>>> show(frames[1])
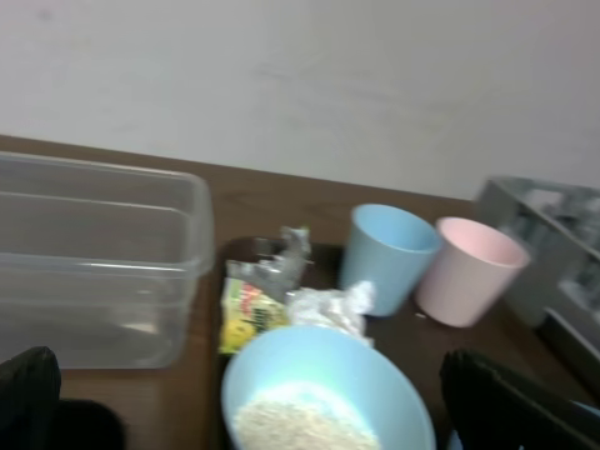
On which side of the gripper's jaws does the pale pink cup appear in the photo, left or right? right
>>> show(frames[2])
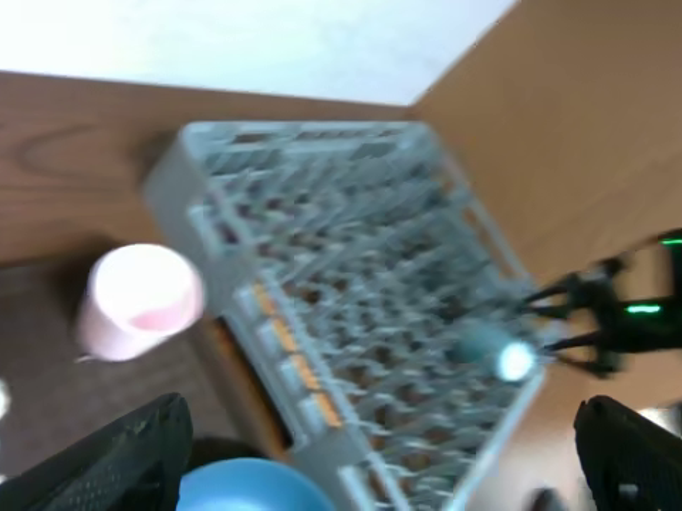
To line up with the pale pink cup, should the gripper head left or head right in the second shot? left
